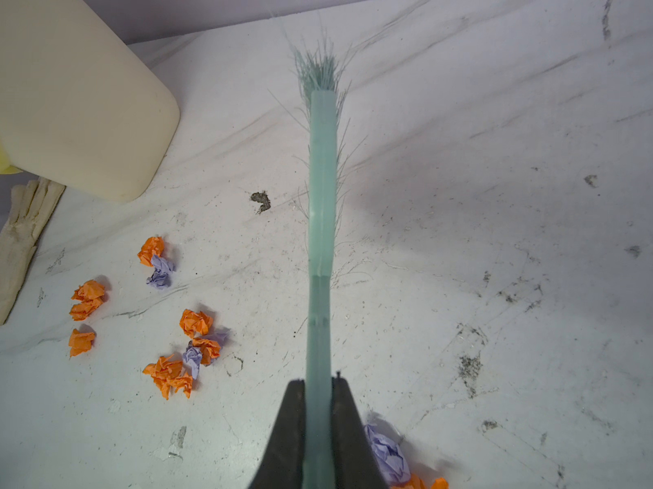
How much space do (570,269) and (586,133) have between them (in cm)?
11.0

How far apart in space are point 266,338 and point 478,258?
0.206m

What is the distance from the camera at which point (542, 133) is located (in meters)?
0.246

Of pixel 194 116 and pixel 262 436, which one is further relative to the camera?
pixel 194 116

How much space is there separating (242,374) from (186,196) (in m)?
0.230

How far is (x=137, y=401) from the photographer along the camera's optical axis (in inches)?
12.01

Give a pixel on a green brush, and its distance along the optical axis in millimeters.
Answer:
[322,169], 96 millimeters

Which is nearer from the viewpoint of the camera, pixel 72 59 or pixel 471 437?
pixel 471 437

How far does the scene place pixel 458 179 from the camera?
25.8 cm

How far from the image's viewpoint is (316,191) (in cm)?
9.6

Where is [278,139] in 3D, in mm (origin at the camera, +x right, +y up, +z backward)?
(-60, 123, -338)

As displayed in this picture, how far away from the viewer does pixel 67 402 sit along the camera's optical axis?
33.7 centimetres

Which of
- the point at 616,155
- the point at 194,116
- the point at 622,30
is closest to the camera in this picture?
the point at 616,155

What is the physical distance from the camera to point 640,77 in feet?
0.767

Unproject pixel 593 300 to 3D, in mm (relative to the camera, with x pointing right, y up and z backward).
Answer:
(191, -38, -207)

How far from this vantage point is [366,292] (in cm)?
25.8

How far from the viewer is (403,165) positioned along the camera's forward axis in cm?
27.8

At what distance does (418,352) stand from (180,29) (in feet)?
2.067
